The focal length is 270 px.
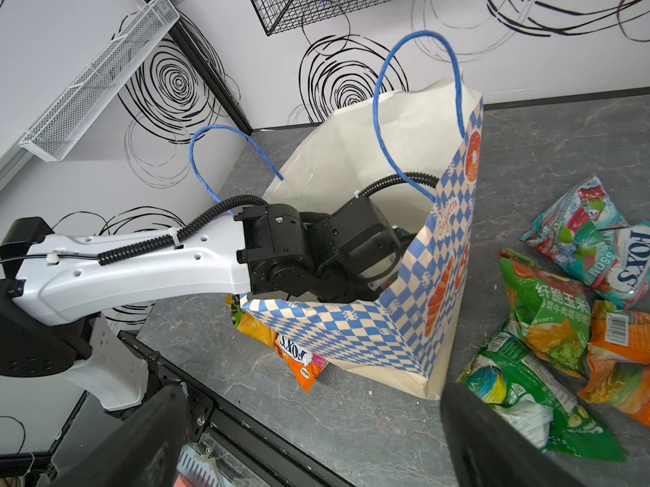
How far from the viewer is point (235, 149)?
981 millimetres

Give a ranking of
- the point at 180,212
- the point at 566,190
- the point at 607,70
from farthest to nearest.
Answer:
1. the point at 180,212
2. the point at 607,70
3. the point at 566,190

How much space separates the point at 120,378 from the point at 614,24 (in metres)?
0.930

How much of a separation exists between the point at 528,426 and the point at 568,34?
1.983 ft

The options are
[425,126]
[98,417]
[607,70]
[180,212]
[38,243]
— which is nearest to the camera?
[38,243]

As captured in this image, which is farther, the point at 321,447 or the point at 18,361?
the point at 321,447

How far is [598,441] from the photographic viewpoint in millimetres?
315

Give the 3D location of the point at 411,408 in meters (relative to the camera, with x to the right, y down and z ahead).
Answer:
(0.126, 0.226, 0.408)

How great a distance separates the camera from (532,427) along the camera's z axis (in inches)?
12.22

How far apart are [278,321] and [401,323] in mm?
108

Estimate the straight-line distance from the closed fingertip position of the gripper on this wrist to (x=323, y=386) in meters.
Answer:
0.413

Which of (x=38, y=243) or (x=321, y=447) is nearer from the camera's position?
(x=38, y=243)

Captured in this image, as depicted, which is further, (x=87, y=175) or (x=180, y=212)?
(x=180, y=212)

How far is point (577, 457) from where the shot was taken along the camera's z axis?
0.329 metres

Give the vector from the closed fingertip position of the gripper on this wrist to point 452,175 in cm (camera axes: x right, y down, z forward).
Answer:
(9.5, -9.5, 10.2)

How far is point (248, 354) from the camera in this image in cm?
55.0

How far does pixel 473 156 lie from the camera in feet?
0.750

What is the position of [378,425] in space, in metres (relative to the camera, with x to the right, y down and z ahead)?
(0.079, 0.254, 0.414)

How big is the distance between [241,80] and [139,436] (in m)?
0.981

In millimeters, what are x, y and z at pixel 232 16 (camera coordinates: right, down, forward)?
(-242, -556, 697)

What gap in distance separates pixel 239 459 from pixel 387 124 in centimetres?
54.3

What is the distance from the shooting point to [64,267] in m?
0.214

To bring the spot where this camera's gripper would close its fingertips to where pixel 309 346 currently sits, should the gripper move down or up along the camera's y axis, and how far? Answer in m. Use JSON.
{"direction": "down", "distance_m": 0.058}

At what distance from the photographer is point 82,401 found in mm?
653

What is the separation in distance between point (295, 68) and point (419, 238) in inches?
29.34

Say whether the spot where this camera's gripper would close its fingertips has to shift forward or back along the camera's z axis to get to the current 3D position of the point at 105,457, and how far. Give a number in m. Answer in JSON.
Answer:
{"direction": "back", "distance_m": 0.034}

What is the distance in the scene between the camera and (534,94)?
0.593 metres
